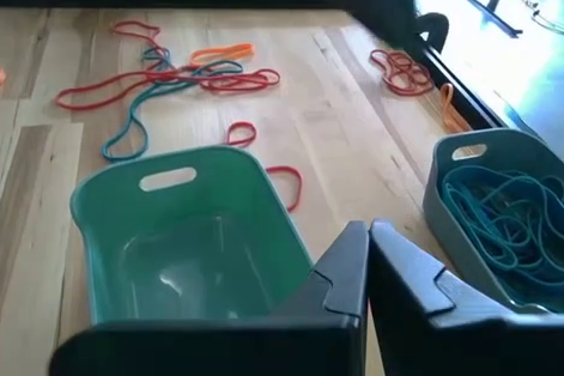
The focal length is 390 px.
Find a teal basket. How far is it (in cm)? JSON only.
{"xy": [198, 255], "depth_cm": 25.2}
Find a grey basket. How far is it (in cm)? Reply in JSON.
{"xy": [516, 151], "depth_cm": 31.4}
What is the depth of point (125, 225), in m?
0.239
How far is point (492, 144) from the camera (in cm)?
31.1
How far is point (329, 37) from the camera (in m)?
0.502
